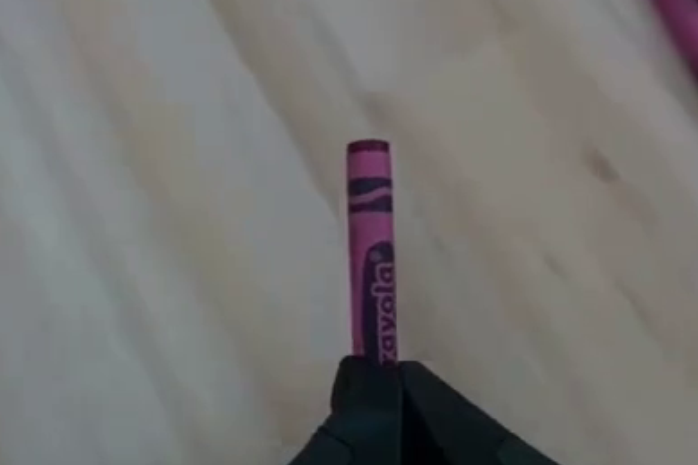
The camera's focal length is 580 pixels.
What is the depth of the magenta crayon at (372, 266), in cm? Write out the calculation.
Actual size: about 4.0 cm
Opposite edges: (368, 140), (375, 357)
Size in pixels = sqrt((375 - 368)^2 + (357 - 140)^2) = 217 px
Distance from the camera = focal length * actual size / size in pixels = 580 * 4.0 / 217 = 10.7 cm
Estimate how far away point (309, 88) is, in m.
0.154
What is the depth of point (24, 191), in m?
0.146
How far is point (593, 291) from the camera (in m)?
0.141
